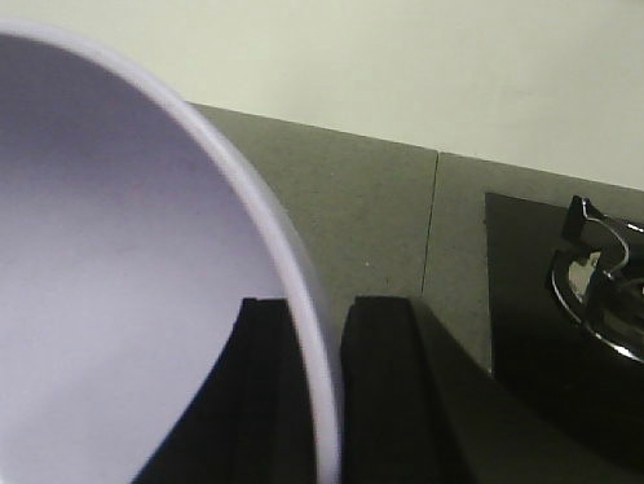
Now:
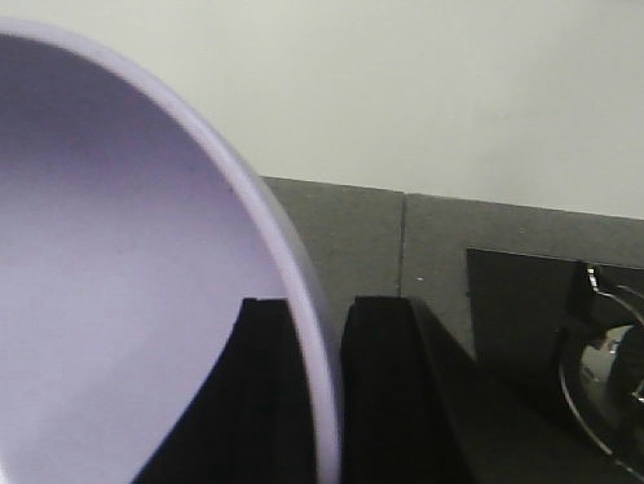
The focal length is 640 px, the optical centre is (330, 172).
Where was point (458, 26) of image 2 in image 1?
[498, 14]
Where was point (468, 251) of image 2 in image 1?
[487, 194]
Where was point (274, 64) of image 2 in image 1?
[345, 32]
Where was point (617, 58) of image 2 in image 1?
[624, 51]
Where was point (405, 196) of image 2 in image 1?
[438, 154]
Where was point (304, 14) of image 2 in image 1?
out of view
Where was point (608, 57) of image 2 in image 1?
[617, 49]
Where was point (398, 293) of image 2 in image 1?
[430, 216]
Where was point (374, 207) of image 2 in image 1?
[413, 157]
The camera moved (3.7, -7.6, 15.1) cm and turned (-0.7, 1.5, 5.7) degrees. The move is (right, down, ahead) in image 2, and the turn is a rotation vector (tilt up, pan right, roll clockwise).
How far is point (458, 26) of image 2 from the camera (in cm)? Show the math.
Same point in image 1: (498, 14)
Lens distortion: small
Corrected for the turn = (498, 14) rotated by (0.7, -1.5, -5.7) degrees = (464, -8)
Disparity in y = -8 - 26 = -34 px
Pixels from centre = -8 - 172 = -180 px
Depth = (focal length × move down - pixels from centre × move ahead) / disparity = (640 × (-7.6) - (-180) × 15.1) / (-34) = (-4864 - (-2718)) / (-34) = -2146 / (-34) = 63.1 cm
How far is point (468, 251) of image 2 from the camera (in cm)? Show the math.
Same point in image 1: (487, 194)
Lens distortion: small
Corrected for the turn = (487, 194) rotated by (0.7, -1.5, -5.7) degrees = (470, 171)
Disparity in y = 171 - 251 = -80 px
Pixels from centre = 171 - 172 = -1 px
Depth = (focal length × move down - pixels from centre × move ahead) / disparity = (640 × (-7.6) - (-1) × 15.1) / (-80) = (-4864 - (-15.1)) / (-80) = -4848.9 / (-80) = 60.6 cm
